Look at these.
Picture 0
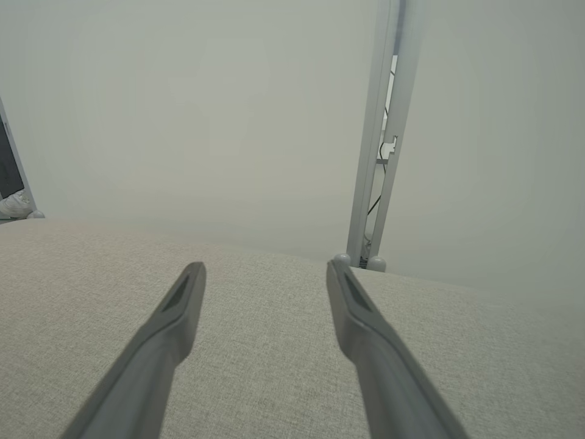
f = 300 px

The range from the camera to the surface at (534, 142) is 0.542 meters.
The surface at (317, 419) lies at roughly 0.188 meters from the camera.
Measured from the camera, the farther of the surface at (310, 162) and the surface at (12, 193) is the surface at (12, 193).
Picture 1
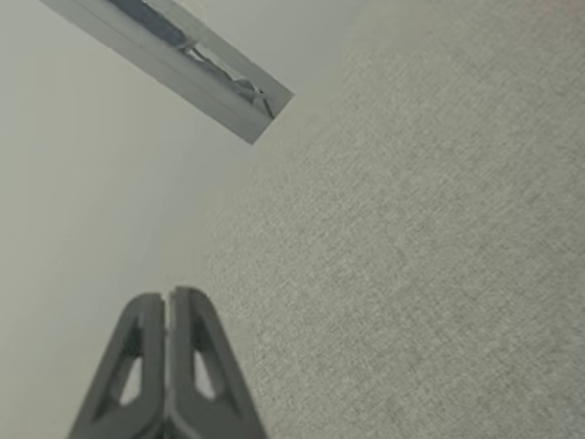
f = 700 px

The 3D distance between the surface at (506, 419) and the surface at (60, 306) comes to 0.678 meters.
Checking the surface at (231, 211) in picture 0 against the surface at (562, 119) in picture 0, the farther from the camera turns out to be the surface at (231, 211) in picture 0.
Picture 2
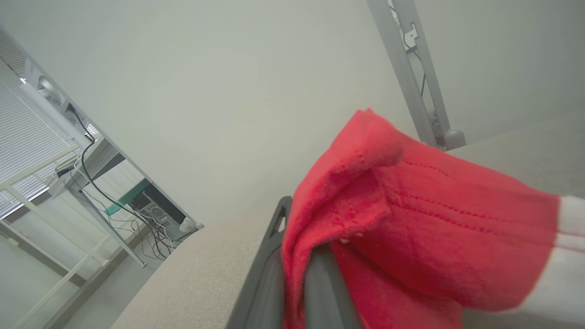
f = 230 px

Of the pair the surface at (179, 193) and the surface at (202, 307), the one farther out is the surface at (179, 193).
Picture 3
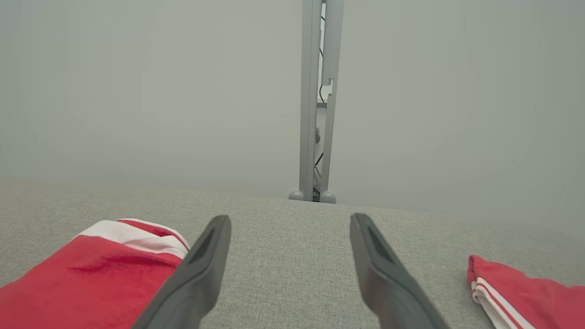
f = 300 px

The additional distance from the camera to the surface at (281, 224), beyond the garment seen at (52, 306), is 0.173 meters.
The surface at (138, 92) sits 0.680 meters from the camera.
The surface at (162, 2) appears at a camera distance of 0.610 meters.
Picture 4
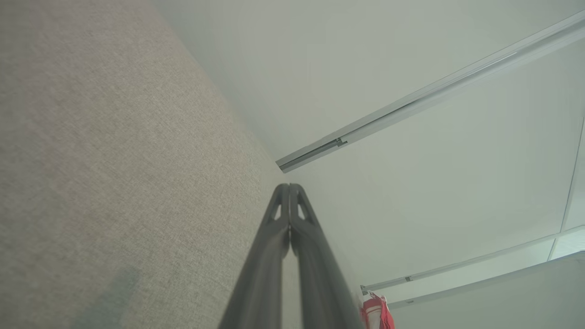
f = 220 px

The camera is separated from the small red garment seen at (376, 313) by 0.507 meters.
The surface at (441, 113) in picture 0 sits 0.564 meters from the camera.
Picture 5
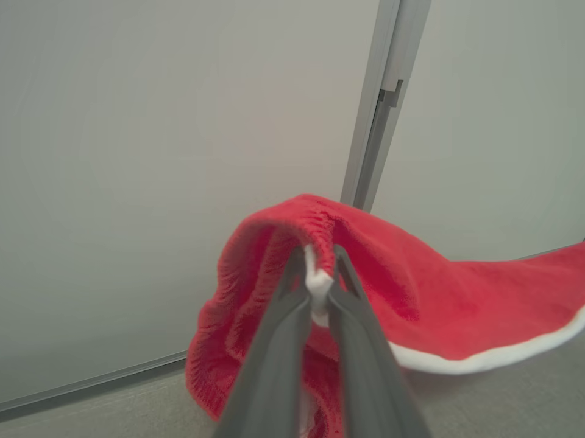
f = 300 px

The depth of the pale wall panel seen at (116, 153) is 0.302 meters.
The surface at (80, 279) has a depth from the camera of 0.354 meters.
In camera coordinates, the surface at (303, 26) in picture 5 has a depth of 0.307 meters.
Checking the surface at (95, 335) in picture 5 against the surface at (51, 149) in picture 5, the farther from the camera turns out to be the surface at (95, 335) in picture 5.
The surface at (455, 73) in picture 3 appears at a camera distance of 0.585 meters.
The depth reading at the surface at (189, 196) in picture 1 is 0.759 meters.
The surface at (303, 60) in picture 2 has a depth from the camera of 0.522 meters.
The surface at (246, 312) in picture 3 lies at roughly 0.219 meters from the camera.
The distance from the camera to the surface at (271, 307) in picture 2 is 0.057 meters.
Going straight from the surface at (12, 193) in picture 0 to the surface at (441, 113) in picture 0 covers 1.542 meters.
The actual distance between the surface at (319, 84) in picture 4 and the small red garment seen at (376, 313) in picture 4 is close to 0.603 meters.
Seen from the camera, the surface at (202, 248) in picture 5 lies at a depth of 0.399 meters.
